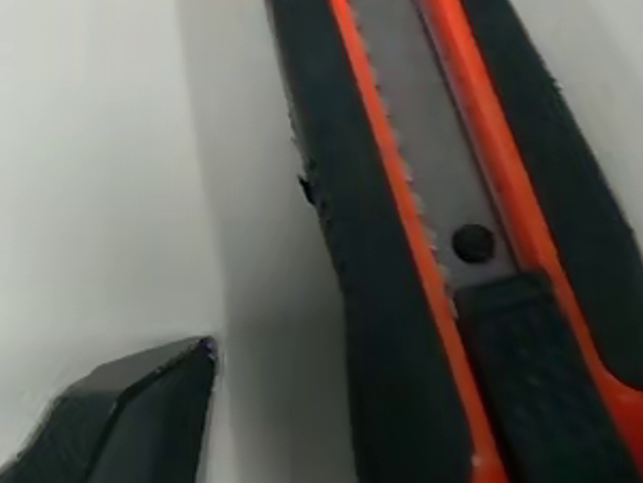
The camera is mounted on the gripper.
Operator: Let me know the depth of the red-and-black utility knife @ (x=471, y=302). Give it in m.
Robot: 0.088
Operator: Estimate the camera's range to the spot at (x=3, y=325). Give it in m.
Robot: 0.106
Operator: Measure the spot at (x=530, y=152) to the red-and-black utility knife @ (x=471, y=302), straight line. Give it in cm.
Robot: 2.0
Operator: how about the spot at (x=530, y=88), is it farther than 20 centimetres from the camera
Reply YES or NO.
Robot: NO
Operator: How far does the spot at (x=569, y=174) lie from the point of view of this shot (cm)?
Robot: 9.4
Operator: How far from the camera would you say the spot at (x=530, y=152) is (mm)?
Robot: 96
